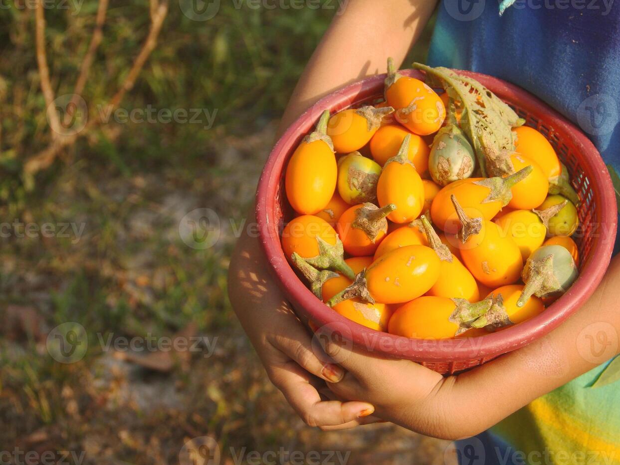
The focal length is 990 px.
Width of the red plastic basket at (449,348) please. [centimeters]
Approximately 23.7 cm.
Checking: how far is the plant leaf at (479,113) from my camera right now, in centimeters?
Approximately 71.2 cm.
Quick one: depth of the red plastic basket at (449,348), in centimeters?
Approximately 62.3 cm.
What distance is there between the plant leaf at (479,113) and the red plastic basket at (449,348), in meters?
Approximately 0.185 m.
